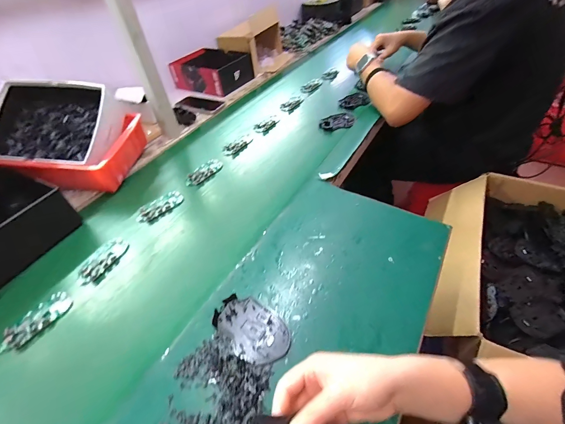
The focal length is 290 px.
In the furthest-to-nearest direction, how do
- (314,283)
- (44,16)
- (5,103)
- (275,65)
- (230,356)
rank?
1. (275,65)
2. (44,16)
3. (5,103)
4. (314,283)
5. (230,356)

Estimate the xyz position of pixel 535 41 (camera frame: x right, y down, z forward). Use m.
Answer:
(0.660, -0.444, 0.746)

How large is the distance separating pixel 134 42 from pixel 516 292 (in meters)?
1.041

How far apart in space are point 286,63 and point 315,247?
94.0 centimetres

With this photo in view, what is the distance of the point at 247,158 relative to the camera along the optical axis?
2.439 feet

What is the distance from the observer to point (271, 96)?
3.214 ft

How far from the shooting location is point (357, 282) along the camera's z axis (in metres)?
0.463

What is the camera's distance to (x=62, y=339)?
436mm

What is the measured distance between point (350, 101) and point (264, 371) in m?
0.776

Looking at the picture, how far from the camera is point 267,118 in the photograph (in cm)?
83.9

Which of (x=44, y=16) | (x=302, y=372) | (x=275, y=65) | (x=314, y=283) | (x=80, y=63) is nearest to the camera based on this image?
(x=302, y=372)

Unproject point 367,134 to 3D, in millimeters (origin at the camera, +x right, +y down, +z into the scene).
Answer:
(223, -205, 752)

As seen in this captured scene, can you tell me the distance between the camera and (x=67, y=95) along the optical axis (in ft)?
2.226

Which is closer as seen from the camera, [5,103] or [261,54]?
[5,103]

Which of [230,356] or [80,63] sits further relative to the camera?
[80,63]

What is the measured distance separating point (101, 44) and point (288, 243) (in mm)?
804

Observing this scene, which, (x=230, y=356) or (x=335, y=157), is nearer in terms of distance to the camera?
(x=230, y=356)

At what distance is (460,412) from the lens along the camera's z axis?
0.279 metres

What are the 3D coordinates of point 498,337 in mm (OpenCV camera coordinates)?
(473, 276, 626)

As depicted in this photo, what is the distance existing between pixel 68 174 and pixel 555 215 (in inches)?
47.14

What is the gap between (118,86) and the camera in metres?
0.891

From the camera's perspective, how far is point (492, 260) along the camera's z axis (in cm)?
70.8

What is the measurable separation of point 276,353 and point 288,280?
0.373ft
